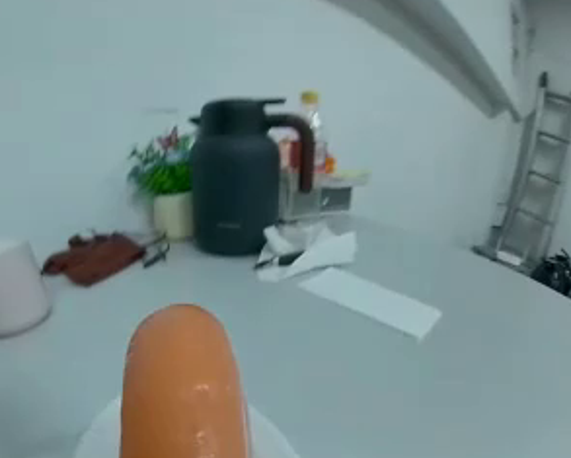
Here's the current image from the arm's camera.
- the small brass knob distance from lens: not in view
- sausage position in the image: column 182, row 414
